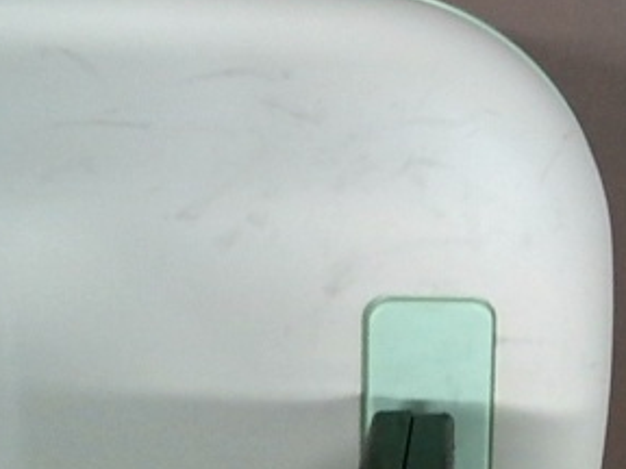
**Question:** Pixel (516, 42) and the small pale green button at (427, 357): which is further from the camera?
**Answer:** pixel (516, 42)

**Question:** What's the as-the-crow-flies distance from pixel (516, 42) to the small pale green button at (427, 357), in m? Number only.
**Answer:** 0.192

**Question:** Estimate how far pixel (140, 433) lies from pixel (624, 207) in the physical scene. Measure in m. Number only.
**Answer:** 0.223

**Question:** Has pixel (261, 98) got more than 0.3 metres of space between it and the camera? Return a boolean.
**Answer:** False

**Question:** pixel (624, 207) vs pixel (168, 161), which is further away
**Answer:** pixel (624, 207)

**Question:** quick q: pixel (270, 279) under 0.3 metres from the cam? Return a boolean.
**Answer:** True

